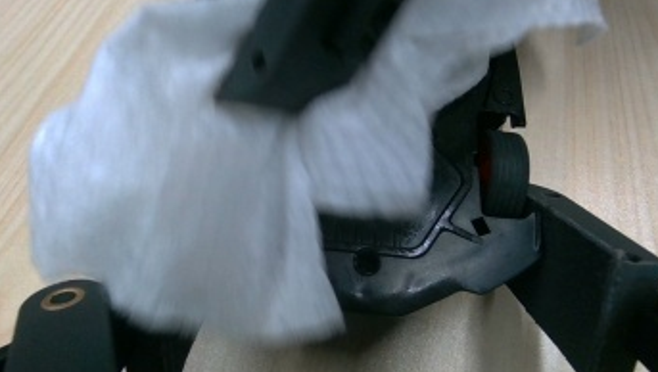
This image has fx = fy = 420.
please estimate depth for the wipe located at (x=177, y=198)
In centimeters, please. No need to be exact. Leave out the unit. 6
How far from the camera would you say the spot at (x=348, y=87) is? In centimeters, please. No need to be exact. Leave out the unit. 7
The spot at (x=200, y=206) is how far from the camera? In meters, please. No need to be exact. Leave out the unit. 0.06
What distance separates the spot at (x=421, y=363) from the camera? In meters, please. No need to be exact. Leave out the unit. 0.10
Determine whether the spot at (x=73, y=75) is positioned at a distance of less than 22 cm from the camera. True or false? True.
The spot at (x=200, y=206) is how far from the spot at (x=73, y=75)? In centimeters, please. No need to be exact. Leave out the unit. 14
